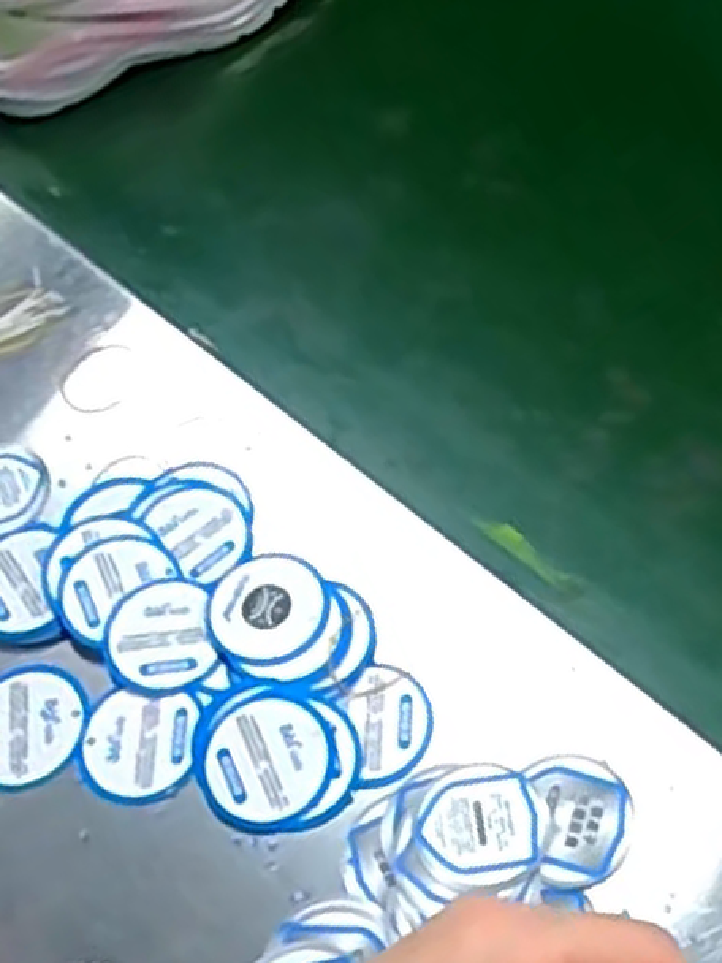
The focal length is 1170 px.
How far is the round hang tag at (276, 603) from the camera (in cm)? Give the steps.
Edge pixels: (208, 609), (328, 609)
True size ≈ 4.8 cm
Size in the image = 328 - 208 = 120 px
Distance from the camera = focal length · true size / size in the image = 1170 · 4.8 / 120 = 46.8 cm
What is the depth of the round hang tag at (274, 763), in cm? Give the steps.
Edge pixels: (266, 694), (266, 833)
True size ≈ 5.2 cm
Size in the image = 833 - 694 = 139 px
Distance from the camera = focal length · true size / size in the image = 1170 · 5.2 / 139 = 43.8 cm
